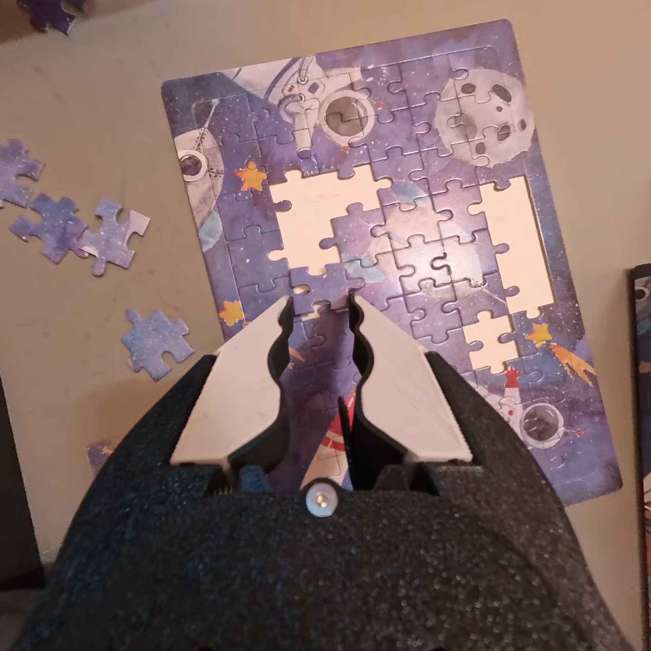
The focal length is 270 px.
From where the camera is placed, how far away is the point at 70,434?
0.499 ft

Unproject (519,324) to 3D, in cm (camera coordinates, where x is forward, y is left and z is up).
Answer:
(16.9, -12.0, 0.1)

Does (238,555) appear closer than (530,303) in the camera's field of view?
Yes

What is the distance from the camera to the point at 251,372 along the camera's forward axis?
86 millimetres

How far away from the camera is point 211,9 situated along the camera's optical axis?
0.520 feet

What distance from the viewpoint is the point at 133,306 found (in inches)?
6.12

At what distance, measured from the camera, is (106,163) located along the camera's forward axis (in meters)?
0.15

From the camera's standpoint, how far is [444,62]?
16.7 cm

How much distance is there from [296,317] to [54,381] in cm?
13.9

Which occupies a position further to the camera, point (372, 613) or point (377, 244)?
point (377, 244)

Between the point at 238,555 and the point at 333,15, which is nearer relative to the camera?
the point at 238,555

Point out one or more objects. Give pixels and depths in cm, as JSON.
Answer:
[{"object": "space puzzle", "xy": [405, 218], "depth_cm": 16.6}]

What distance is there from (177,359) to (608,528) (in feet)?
0.93

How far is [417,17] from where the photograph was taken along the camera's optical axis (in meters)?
0.17

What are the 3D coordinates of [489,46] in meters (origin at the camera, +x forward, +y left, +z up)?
(0.169, -0.101, 0.173)

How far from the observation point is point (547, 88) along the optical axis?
17.1 centimetres

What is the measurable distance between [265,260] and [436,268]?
103mm
